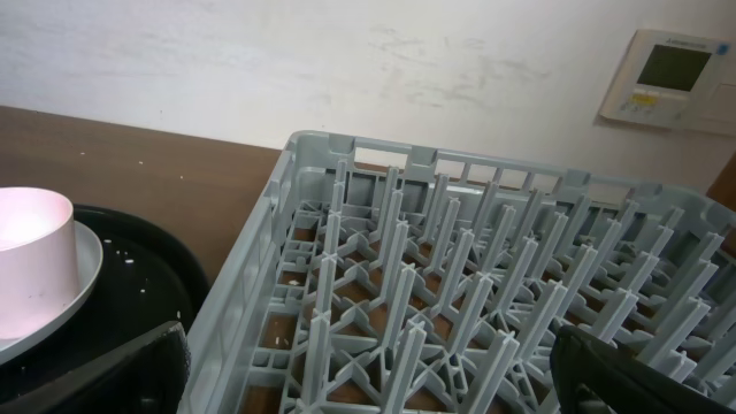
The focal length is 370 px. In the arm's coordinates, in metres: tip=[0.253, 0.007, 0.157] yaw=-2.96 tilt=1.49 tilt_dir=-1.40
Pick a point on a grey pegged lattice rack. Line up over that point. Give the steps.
Grey pegged lattice rack: pixel (460, 276)
Going straight down, the gripper lands: below the picture
Offset right in the picture ≈ 0.104 m
Offset up in the picture ≈ 0.194 m
Picture right, in the arm's axes = (cos(yaw), sin(yaw)) = (cos(-2.96), sin(-2.96)) = (-0.984, -0.181)
Picture up, in the arm's axes = (-sin(yaw), cos(yaw)) = (0.181, -0.984)
Move = offset right * picture right + offset up * picture up = 0.104 * (-0.984, -0.181) + 0.194 * (0.181, -0.984) = (-0.067, -0.210) m
Goal = tip + move = (0.253, 0.007) + (-0.067, -0.210) = (0.186, -0.203) m
Length of the move = sqrt((-0.067)^2 + (-0.210)^2) = 0.220 m
Already lined up (within 0.02 m)? 0.220 >= 0.02, so no
